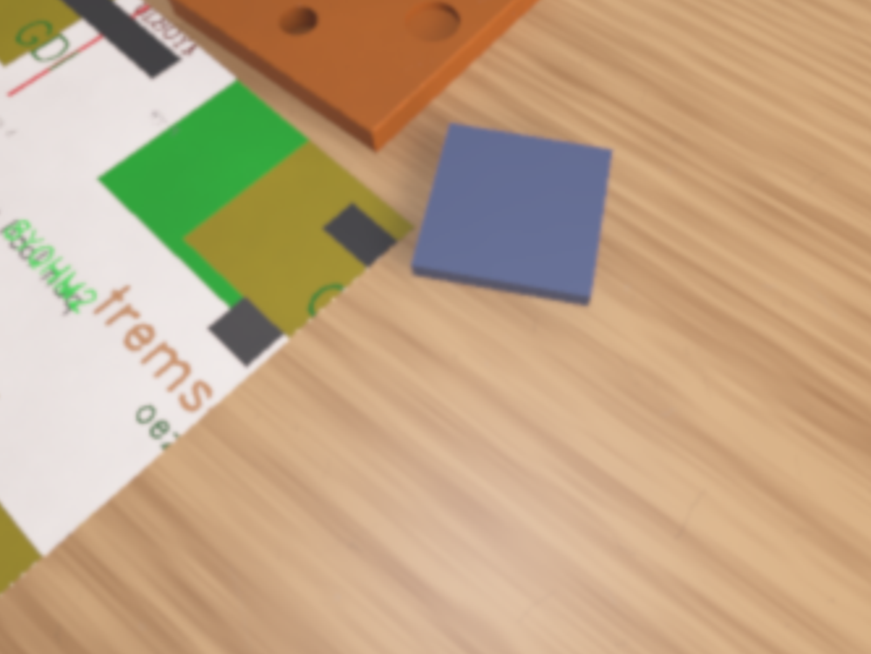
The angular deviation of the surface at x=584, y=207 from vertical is 90 deg.
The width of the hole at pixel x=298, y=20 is 15 mm.
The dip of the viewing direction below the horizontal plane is 66 deg.
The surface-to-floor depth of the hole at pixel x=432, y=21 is 4 mm.
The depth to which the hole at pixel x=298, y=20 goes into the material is 11 mm.
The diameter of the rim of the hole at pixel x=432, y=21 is 21 mm.
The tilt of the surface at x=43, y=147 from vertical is 90 deg.
